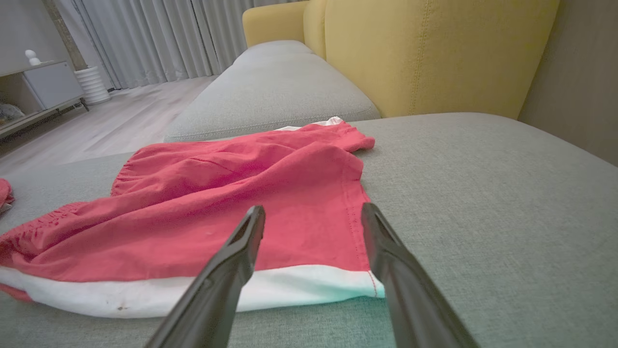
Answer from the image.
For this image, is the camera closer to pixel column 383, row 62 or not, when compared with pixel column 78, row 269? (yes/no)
no

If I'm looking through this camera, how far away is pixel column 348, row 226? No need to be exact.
7 inches

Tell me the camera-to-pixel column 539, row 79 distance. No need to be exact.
20 inches

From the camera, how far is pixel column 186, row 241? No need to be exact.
7 inches

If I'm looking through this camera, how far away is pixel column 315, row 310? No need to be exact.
6 inches

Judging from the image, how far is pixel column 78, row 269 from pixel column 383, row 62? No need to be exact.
27 inches

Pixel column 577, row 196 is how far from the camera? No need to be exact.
8 inches

